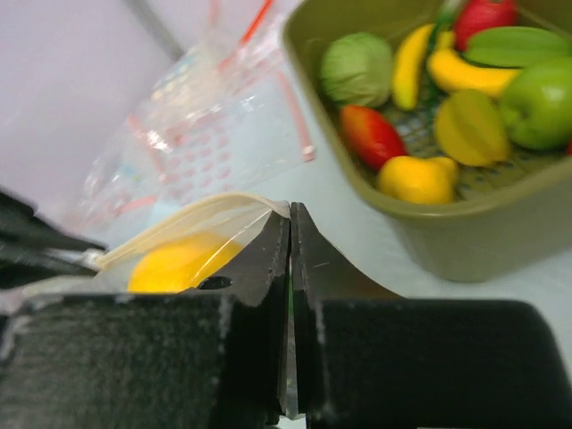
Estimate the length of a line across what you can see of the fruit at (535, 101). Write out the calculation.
True size ≈ 8.6 cm
Endpoints: (535, 64), (535, 149)
Apparent size = 149 − 64 = 85 px
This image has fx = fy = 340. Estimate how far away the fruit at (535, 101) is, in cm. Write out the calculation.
Distance from the camera = focal length × true size ÷ apparent size = 340 × 8.6 ÷ 85 = 34.4 cm
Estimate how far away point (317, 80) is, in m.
0.517
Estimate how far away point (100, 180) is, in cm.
84.1
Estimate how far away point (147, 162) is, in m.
0.867
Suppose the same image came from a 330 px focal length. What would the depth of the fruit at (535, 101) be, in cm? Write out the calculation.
Distance from the camera = focal length × true size ÷ apparent size = 330 × 8.6 ÷ 85 = 33.4 cm
